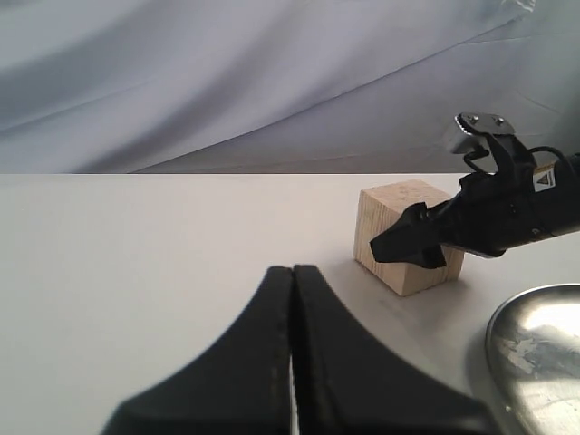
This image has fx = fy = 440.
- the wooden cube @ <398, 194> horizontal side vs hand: Right
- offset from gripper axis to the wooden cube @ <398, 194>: Right by 105 mm, down by 78 mm
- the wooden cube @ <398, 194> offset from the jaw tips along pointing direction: 307 mm
